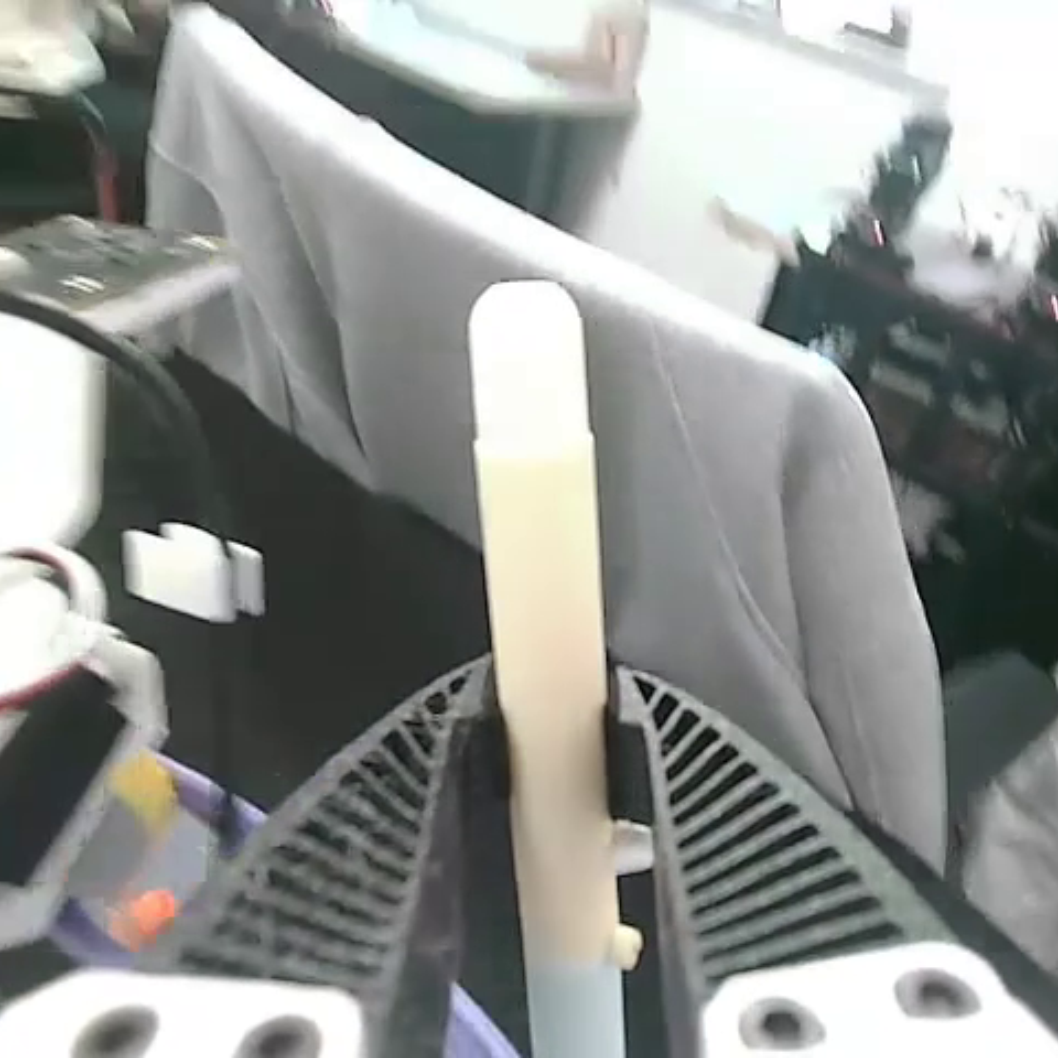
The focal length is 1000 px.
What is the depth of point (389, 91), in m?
1.979
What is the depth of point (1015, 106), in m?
1.687
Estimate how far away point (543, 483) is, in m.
0.113
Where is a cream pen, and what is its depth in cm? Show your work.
Pixel: (534, 488)
Edge pixels: (494, 675), (604, 666)
Apparent size = sqrt((604 - 494)^2 + (675 - 666)^2) = 110 px
Actual size: about 1.3 cm
Depth = focal length * actual size / apparent size = 1000 * 1.3 / 110 = 11.8 cm
